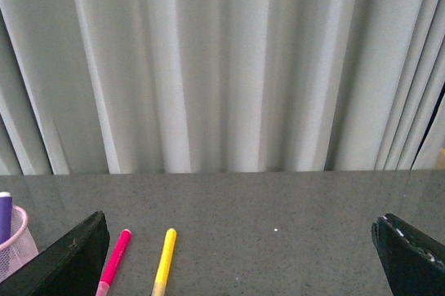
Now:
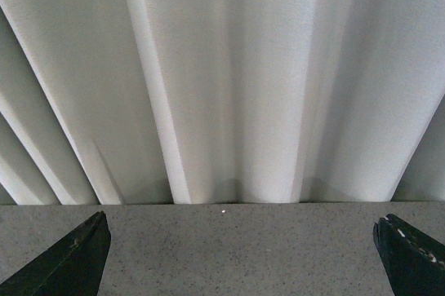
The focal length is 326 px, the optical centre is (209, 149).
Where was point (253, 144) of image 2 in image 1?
[163, 128]
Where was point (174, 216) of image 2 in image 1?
[106, 178]
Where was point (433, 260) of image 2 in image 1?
on the gripper
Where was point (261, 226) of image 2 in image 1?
[166, 182]
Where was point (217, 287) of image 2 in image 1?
[127, 210]
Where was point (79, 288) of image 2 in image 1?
on the gripper
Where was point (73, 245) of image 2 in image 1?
on the gripper
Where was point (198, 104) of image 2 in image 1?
[120, 91]
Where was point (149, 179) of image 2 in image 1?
[92, 157]
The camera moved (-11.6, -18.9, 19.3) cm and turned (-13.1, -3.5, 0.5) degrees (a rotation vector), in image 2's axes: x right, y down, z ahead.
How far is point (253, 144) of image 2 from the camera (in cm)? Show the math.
Match in image 1: (163, 128)
Lens distortion: small
With the camera's turn undone = (163, 128) rotated by (13.1, 3.5, -0.5) degrees = (181, 51)
Shift in y = 51 - 144 = -93 px
Pixels from centre = 51 - 149 = -98 px
Depth = (focal length * move down - pixels from centre * move ahead) / shift = (326 * (-18.9) - (-98) * 19.3) / (-93) = (-6161.4 - (-1891.4)) / (-93) = -4270 / (-93) = 45.9 cm
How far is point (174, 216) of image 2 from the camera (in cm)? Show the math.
Match in image 1: (106, 178)
Lens distortion: small
With the camera's turn undone = (106, 178) rotated by (13.1, 3.5, -0.5) degrees = (127, 104)
Shift in y = 104 - 216 = -112 px
Pixels from centre = 104 - 149 = -45 px
Depth = (focal length * move down - pixels from centre * move ahead) / shift = (326 * (-18.9) - (-45) * 19.3) / (-112) = (-6161.4 - (-868.5)) / (-112) = -5292.9 / (-112) = 47.3 cm
